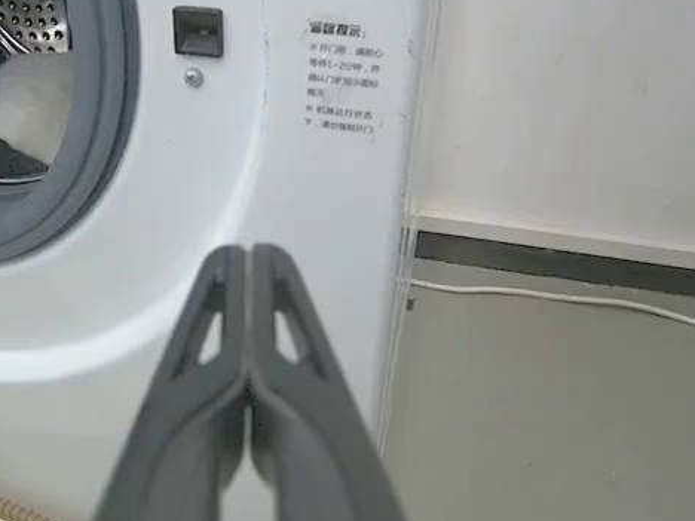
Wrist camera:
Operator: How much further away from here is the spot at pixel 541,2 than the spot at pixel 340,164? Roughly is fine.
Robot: 440 millimeters.
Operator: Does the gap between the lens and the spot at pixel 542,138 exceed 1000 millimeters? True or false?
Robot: False.
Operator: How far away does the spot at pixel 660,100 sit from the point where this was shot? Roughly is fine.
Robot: 807 millimeters.
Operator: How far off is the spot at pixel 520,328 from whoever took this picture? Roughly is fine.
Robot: 881 millimeters.
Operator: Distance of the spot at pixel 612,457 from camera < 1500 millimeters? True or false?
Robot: True.
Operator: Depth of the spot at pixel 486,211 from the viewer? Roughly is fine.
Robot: 900 millimeters.
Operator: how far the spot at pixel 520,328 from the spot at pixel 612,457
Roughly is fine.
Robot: 186 millimeters.
